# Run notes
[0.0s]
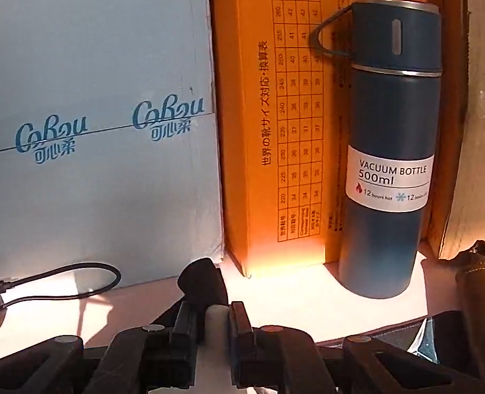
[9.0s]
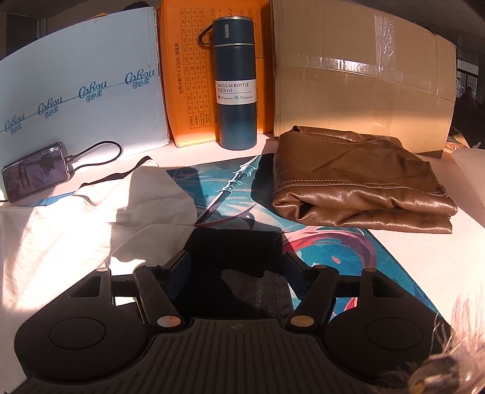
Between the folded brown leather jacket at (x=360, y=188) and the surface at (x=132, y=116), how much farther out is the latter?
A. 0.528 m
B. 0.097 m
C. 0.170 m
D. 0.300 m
C. 0.170 m
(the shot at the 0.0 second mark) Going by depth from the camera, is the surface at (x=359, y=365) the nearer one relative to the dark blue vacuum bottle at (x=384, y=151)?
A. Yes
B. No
A. Yes
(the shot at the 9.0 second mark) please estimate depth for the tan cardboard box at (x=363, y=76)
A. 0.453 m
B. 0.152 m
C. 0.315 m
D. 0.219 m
C. 0.315 m
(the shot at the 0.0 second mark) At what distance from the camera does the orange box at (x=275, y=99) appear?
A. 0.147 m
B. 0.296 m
B. 0.296 m
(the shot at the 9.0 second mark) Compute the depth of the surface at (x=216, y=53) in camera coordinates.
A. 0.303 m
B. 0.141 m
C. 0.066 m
A. 0.303 m
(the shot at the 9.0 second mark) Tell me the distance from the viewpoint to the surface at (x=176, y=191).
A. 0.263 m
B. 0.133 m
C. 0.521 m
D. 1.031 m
A. 0.263 m
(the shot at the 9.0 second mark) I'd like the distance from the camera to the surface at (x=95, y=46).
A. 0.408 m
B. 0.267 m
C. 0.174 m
B. 0.267 m
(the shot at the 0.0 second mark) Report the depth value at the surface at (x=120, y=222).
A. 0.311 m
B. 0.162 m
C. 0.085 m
A. 0.311 m
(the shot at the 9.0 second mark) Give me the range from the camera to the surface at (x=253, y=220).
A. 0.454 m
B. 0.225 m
B. 0.225 m
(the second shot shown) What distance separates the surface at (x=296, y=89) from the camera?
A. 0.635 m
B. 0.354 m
B. 0.354 m
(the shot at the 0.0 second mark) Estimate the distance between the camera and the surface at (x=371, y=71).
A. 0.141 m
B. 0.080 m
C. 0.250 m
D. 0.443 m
C. 0.250 m
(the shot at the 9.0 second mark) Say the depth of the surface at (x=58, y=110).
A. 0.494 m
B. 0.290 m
B. 0.290 m
